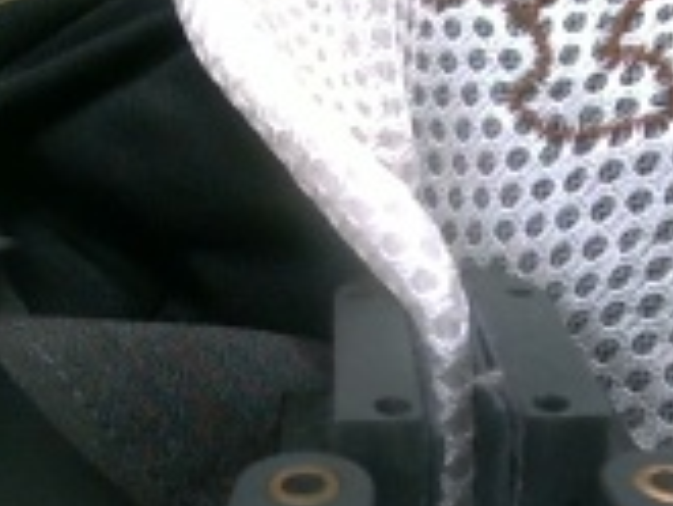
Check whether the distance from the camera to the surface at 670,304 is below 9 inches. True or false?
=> true
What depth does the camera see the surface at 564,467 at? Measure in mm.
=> 73 millimeters
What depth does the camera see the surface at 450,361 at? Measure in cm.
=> 9.0 centimeters
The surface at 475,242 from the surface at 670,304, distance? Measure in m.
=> 0.029 meters
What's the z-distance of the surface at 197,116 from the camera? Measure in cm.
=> 16.6 centimeters
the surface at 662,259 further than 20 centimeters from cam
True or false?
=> false
